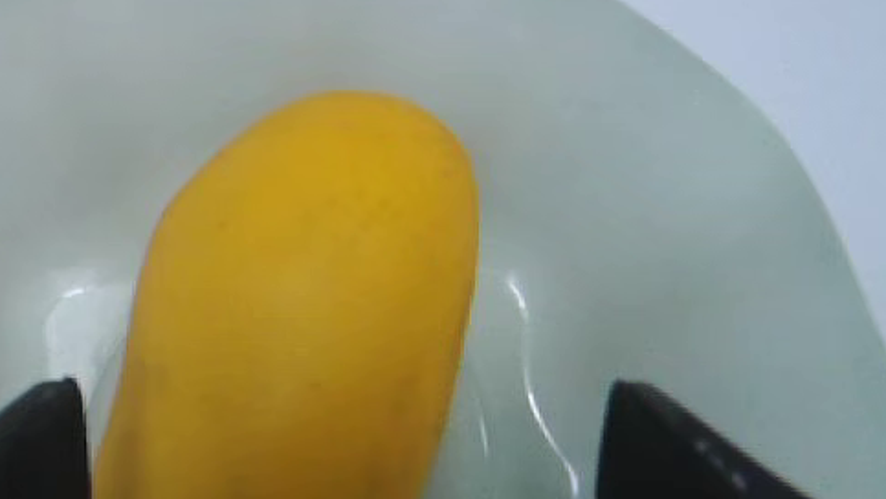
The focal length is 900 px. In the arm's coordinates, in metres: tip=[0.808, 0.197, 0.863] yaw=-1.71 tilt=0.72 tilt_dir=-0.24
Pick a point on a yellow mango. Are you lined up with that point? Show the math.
Yellow mango: at (305, 349)
Spot straight below the gripper: (322, 484)
Gap right in the picture ≈ -0.003 m
Gap up in the picture ≈ 0.022 m
Picture right, in the arm's axes = (cos(yaw), sin(yaw)) = (cos(-1.71), sin(-1.71)) = (-0.139, -0.990)
Picture up, in the arm's axes = (-sin(yaw), cos(yaw)) = (0.990, -0.139)
Move = gap right * picture right + gap up * picture up = -0.003 * (-0.139, -0.990) + 0.022 * (0.990, -0.139) = (0.022, 0.000) m
Target = tip + move = (0.808, 0.197) + (0.022, 0.000) = (0.830, 0.197) m
Distance to move = sqrt(0.022^2 + 0.000^2) = 0.022 m
Lined up (within 0.02 m)? 0.022 >= 0.02, so no
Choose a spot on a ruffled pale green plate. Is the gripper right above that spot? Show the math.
Ruffled pale green plate: at (652, 164)
Spot straight below the gripper: (322, 484)
Gap right in the picture ≈ 0.066 m
Gap up in the picture ≈ 0.062 m
Picture right, in the arm's axes = (cos(yaw), sin(yaw)) = (cos(-1.71), sin(-1.71)) = (-0.139, -0.990)
Picture up, in the arm's axes = (-sin(yaw), cos(yaw)) = (0.990, -0.139)
Move = gap right * picture right + gap up * picture up = 0.066 * (-0.139, -0.990) + 0.062 * (0.990, -0.139) = (0.052, -0.074) m
Target = tip + move = (0.808, 0.197) + (0.052, -0.074) = (0.860, 0.123) m
Distance to move = sqrt(0.052^2 + (-0.074)^2) = 0.090 m
Lined up (within 0.02 m)? 0.090 >= 0.02, so no
